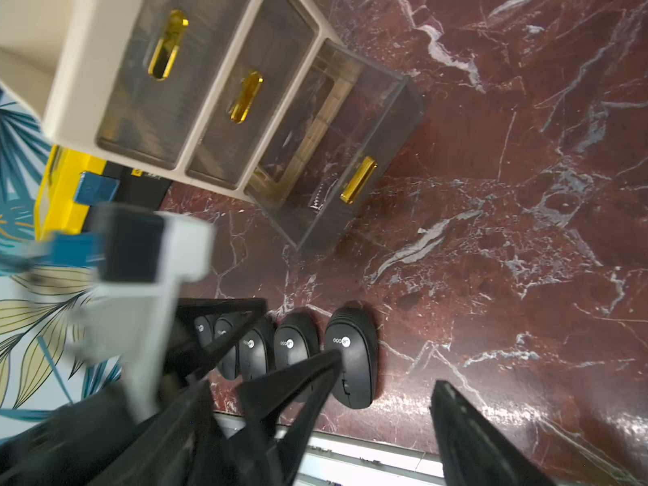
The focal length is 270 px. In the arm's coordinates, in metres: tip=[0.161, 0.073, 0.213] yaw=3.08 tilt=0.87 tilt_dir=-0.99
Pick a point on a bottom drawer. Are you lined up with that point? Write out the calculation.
Bottom drawer: pixel (341, 138)
Going straight down, the gripper lands at: (444, 333)
Gap right in the image ~ -0.108 m
Gap up in the image ~ 0.223 m
Image right, in the arm's axes = (cos(yaw), sin(yaw)) = (cos(3.08), sin(3.08)) = (-0.998, 0.062)
Image up, in the arm's axes = (-sin(yaw), cos(yaw)) = (-0.062, -0.998)
Move = gap right * image right + gap up * image up = -0.108 * (-0.998, 0.062) + 0.223 * (-0.062, -0.998) = (0.094, -0.229) m
Goal = tip + move = (0.161, 0.073) + (0.094, -0.229) = (0.255, -0.156) m
Distance to move = sqrt(0.094**2 + (-0.229)**2) = 0.248 m
Lined up (within 0.02 m)? 0.248 >= 0.02, so no
